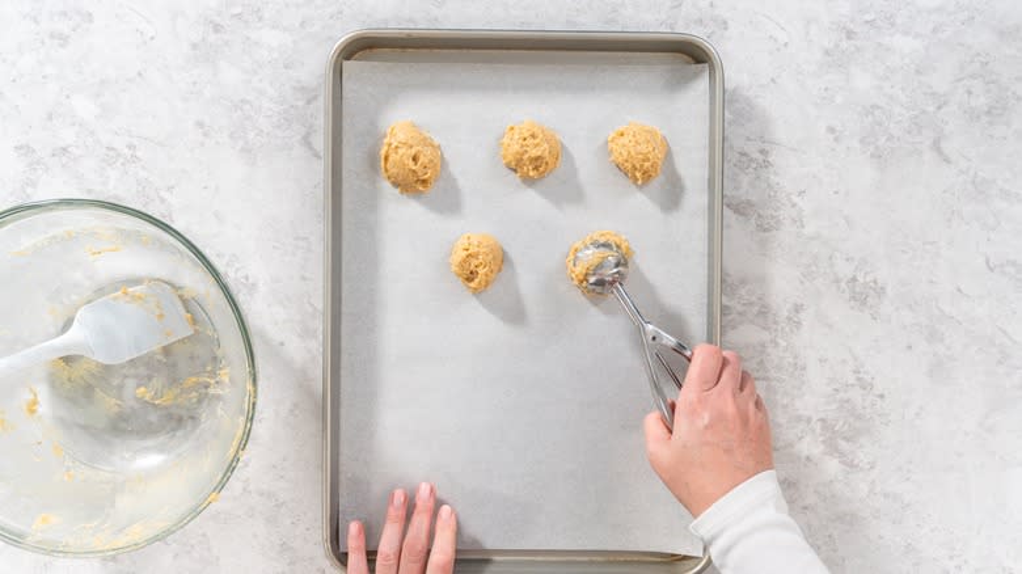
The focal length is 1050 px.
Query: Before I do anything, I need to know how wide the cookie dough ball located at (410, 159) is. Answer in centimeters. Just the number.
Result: 5.1
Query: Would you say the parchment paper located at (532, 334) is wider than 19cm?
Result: Yep
